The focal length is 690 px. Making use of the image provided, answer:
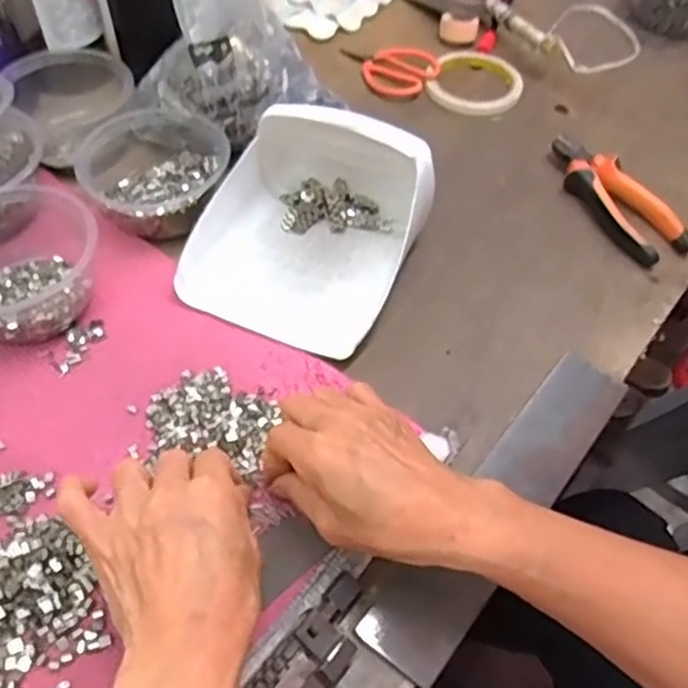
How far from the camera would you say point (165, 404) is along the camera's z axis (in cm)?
44.6

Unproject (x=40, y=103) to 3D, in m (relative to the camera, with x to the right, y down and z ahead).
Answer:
(-0.289, -0.230, 0.656)

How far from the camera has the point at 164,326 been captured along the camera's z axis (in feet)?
1.61

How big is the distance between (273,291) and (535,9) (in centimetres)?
56.2

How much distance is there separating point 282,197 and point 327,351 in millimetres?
168

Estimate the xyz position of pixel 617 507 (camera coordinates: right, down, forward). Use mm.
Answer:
(233, 139, 584)

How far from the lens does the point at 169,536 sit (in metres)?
0.32

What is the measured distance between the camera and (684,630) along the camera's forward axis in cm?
32.3

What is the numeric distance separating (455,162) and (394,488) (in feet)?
1.27

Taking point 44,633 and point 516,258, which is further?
point 516,258

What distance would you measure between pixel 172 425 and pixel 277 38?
1.238 feet

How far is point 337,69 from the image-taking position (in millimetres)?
710

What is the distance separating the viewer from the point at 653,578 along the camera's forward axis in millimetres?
333

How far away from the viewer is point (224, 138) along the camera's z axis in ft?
1.80

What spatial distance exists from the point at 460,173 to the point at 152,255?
0.936 feet

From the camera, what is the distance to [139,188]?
56.7cm

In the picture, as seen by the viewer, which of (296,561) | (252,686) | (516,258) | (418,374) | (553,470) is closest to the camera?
(252,686)

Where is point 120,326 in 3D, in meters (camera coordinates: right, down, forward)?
(-0.158, -0.013, 0.488)

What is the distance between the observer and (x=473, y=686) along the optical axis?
1.00m

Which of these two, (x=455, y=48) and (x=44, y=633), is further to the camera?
(x=455, y=48)

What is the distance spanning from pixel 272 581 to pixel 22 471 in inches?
6.66

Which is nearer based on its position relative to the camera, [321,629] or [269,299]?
[321,629]

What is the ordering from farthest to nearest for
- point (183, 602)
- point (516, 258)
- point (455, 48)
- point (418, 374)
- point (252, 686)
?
point (455, 48)
point (516, 258)
point (418, 374)
point (252, 686)
point (183, 602)
